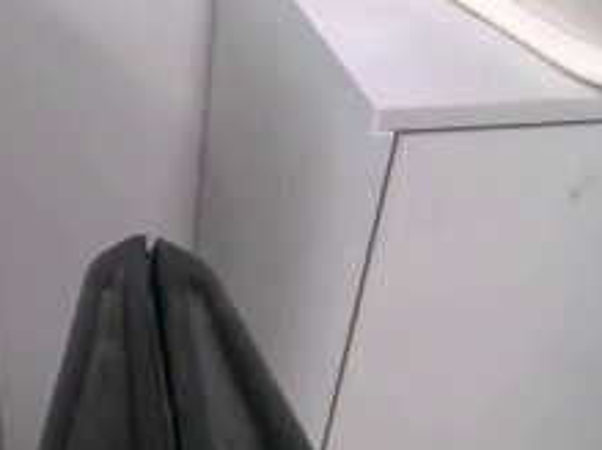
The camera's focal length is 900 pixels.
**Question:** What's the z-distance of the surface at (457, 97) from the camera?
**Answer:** Around 333 mm

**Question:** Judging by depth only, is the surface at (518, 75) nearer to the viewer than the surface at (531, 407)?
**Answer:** Yes

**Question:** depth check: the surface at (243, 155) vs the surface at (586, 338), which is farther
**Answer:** The surface at (243, 155)

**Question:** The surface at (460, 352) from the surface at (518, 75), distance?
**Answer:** Around 114 mm

